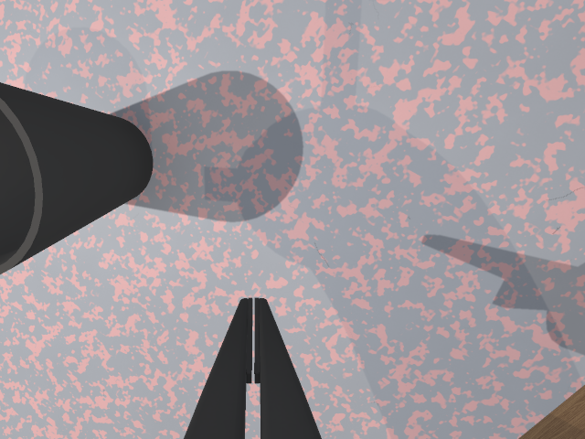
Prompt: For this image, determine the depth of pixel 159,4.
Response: ~0.204m

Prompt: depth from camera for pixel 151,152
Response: ~0.222m

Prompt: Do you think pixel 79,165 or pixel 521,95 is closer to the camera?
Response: pixel 79,165

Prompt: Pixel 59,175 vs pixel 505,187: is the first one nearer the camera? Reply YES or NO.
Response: YES

